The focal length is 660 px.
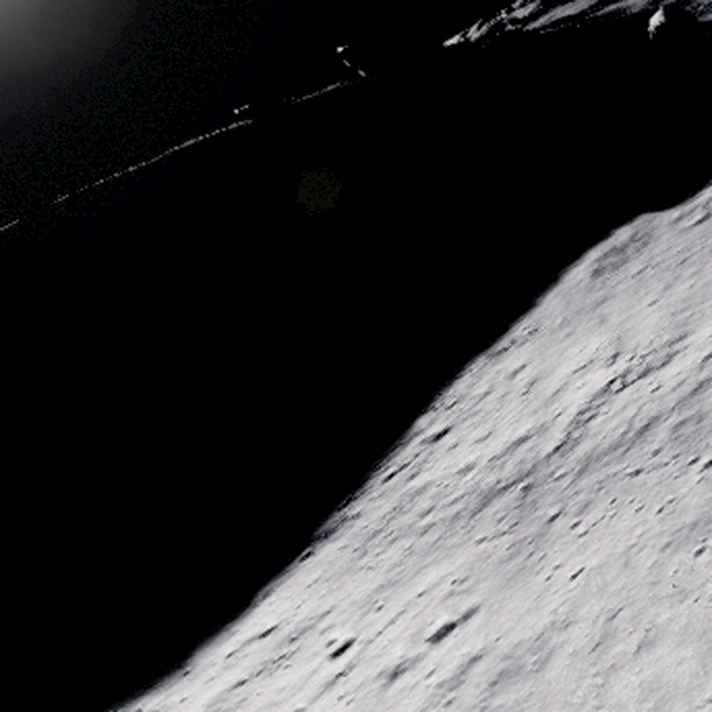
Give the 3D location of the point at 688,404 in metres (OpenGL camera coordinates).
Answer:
(8.50, -1.23, -16.30)

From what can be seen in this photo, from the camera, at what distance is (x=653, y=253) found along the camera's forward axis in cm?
2629

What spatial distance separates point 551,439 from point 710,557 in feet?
24.8

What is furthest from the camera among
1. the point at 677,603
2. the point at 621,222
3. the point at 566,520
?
the point at 621,222

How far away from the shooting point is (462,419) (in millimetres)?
24479

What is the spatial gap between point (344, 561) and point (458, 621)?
6788mm

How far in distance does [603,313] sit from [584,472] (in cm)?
935

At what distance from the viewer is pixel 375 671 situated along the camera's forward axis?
16114 millimetres

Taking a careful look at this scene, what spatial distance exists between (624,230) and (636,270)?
19.0 ft

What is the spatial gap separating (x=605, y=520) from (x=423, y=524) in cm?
671

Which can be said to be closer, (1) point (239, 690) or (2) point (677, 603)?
(2) point (677, 603)

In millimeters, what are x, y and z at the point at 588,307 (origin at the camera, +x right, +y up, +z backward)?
(9353, 1962, -25514)

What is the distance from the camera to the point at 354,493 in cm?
2514

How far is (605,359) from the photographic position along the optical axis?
21.2 meters

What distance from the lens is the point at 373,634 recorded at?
57.3 feet

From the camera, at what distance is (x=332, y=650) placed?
18123 mm

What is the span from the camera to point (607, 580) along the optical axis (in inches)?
520

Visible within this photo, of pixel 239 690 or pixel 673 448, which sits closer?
pixel 673 448

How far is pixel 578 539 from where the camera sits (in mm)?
14908

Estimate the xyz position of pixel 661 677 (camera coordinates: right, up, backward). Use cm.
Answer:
(487, -503, -1066)

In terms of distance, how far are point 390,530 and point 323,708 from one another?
6.01 m

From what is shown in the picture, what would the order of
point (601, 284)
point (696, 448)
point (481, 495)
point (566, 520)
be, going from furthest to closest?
1. point (601, 284)
2. point (481, 495)
3. point (566, 520)
4. point (696, 448)

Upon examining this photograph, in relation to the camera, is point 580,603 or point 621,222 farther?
point 621,222
